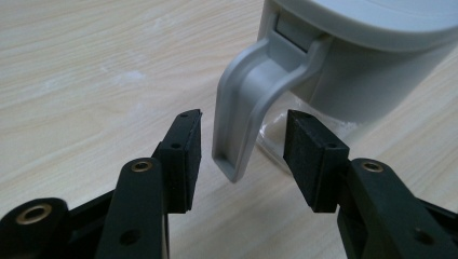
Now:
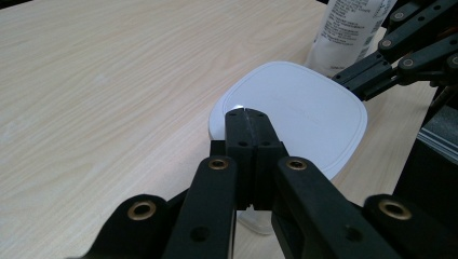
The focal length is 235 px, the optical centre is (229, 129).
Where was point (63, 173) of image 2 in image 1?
[208, 67]
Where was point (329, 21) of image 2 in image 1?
out of view
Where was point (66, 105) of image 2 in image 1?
[207, 12]
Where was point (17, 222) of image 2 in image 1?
[170, 99]
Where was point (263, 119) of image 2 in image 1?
on the gripper
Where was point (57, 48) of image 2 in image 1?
out of view
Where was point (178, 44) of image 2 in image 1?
out of view
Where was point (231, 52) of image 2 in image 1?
out of view
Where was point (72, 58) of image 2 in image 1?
out of view
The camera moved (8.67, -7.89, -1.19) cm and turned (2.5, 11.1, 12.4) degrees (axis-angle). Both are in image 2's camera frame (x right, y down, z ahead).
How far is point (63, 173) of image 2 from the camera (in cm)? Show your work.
Same point in image 1: (208, 67)
Lens distortion: small
Without the rotation = (208, 67) rotated by (-2.5, -11.1, -12.4) degrees = (149, 87)
Parallax in x = 149 - 63 = 86 px
Pixels from centre = 149 - 229 = -80 px
Depth = (focal length * move right - pixels from centre * move ahead) / parallax = (235 * 8.67 - (-80) * (-1.19)) / 86 = (2037.45 - 95.2) / 86 = 1942.25 / 86 = 22.6 cm
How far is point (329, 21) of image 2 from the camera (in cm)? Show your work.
Same point in image 1: out of view, so can't triangulate
Depth ~ 28.5 cm
